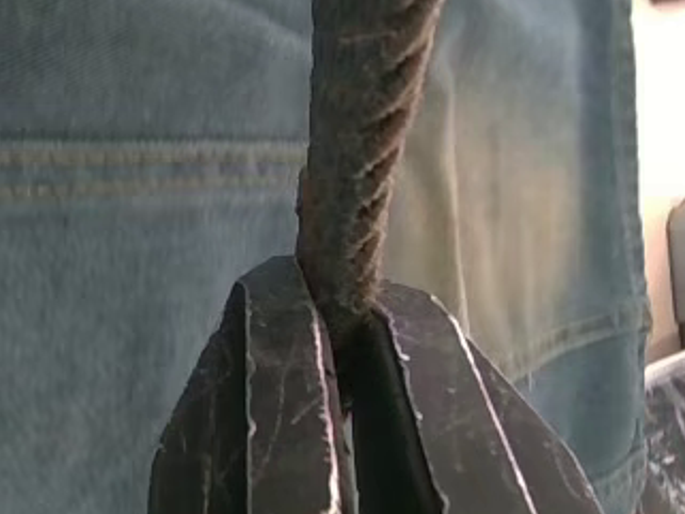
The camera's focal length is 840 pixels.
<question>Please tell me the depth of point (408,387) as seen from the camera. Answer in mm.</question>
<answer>73 millimeters or so.</answer>
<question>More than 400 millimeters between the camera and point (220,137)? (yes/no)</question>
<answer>No.</answer>
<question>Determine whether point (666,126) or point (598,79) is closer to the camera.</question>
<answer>Point (598,79) is nearer the lens.</answer>
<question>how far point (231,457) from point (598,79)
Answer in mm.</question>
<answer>~342 millimeters</answer>
